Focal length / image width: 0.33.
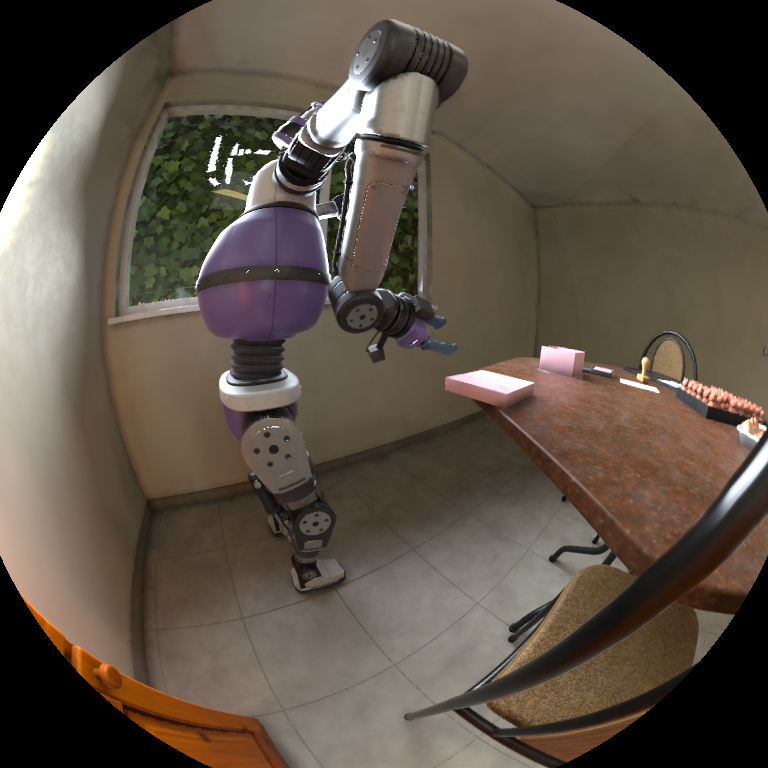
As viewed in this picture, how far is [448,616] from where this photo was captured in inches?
22.40

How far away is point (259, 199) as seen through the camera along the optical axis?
446 millimetres

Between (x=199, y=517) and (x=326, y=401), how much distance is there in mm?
939

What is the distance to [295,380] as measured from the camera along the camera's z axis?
0.601m

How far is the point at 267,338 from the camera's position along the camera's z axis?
1.782 feet

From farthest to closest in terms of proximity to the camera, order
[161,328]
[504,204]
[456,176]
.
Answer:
[504,204]
[456,176]
[161,328]

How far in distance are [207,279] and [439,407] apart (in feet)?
5.675

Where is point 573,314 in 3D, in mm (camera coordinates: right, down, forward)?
(2169, -796, 2261)

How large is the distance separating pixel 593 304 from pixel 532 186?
1.455m

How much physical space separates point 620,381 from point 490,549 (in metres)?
0.820

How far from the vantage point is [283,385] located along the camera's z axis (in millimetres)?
551

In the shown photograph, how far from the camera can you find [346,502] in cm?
117.8

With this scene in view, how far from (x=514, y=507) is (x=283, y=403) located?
3.993ft

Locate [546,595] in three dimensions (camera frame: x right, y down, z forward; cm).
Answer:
(59.8, 77.9, 56.1)

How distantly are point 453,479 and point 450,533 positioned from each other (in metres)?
0.435

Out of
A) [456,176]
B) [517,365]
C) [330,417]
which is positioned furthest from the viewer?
[456,176]

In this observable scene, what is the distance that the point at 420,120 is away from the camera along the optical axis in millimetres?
136

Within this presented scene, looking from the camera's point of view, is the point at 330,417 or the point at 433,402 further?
the point at 433,402

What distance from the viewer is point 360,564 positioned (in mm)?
808

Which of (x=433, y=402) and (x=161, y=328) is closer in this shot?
(x=161, y=328)

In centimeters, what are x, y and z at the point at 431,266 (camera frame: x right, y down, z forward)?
(31.9, -78.9, 155.7)

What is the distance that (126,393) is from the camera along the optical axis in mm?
714

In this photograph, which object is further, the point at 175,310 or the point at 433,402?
the point at 433,402
